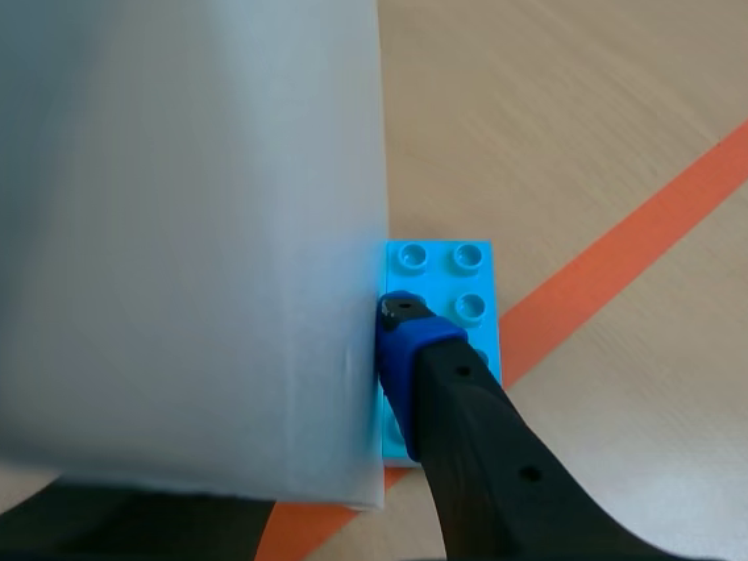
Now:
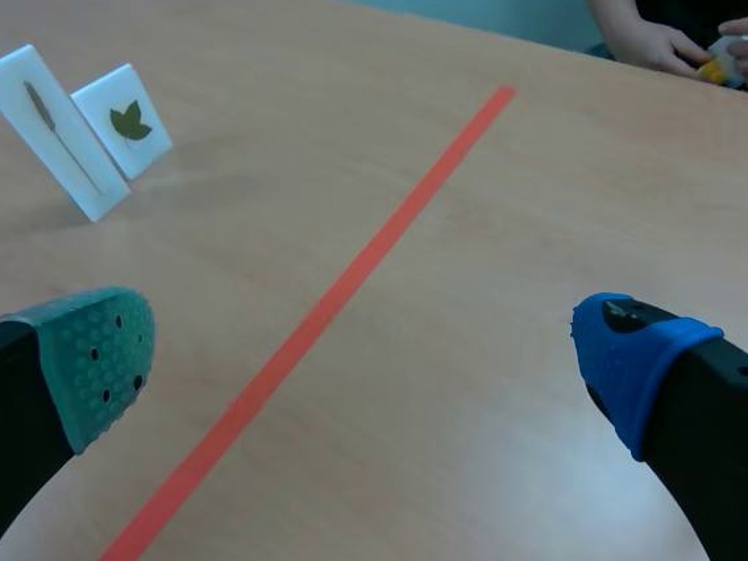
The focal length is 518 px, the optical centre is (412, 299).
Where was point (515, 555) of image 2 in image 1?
out of view
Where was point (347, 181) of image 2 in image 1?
[577, 91]
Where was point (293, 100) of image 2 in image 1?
out of view
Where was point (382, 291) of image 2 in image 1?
[619, 364]
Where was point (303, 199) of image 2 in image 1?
[485, 97]
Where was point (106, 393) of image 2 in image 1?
on the gripper
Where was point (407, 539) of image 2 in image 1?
out of view
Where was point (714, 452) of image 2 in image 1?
on the gripper
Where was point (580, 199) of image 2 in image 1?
out of view
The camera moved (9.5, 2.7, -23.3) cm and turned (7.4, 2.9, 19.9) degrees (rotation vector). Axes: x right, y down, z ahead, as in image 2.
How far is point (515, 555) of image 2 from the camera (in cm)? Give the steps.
In image 1: out of view, so can't triangulate
Depth ≈ 30.2 cm
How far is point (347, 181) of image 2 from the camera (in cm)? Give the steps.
In image 1: (577, 91)
Lens distortion: small
Without the rotation = (577, 91) rotated by (-7.4, -2.9, -19.9) degrees = (478, 130)
Parallax in x = 478 - 347 = 131 px
Pixels from centre = 478 - 412 = 66 px
Depth = (focal length * move right - pixels from centre * move ahead) / parallax = (518 * 9.5 - 66 * (-23.3)) / 131 = (4921 - (-1537.8)) / 131 = 6458.8 / 131 = 49.3 cm
